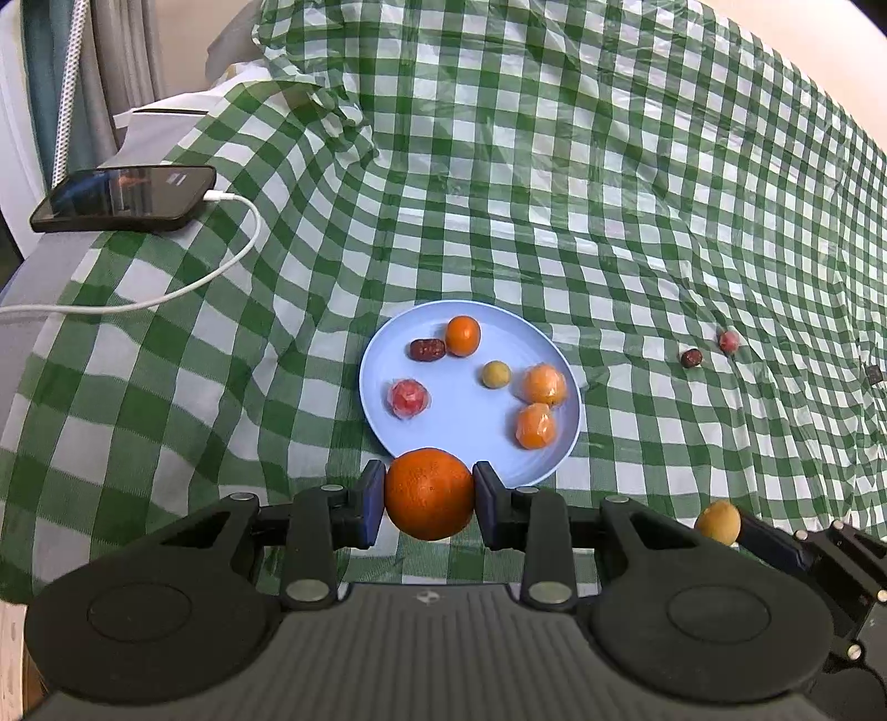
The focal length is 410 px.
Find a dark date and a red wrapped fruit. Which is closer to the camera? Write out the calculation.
Dark date: pixel (427, 348), depth ~ 37.3 cm
Red wrapped fruit: pixel (408, 397), depth ~ 32.7 cm
Compare the depths: 32.7 < 37.3
Closer to the camera: red wrapped fruit
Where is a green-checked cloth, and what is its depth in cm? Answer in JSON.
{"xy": [555, 194], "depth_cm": 55.2}
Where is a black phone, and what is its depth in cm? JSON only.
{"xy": [125, 198], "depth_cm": 22.1}
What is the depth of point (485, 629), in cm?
5.1
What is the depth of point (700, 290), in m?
0.521
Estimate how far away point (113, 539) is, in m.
0.137
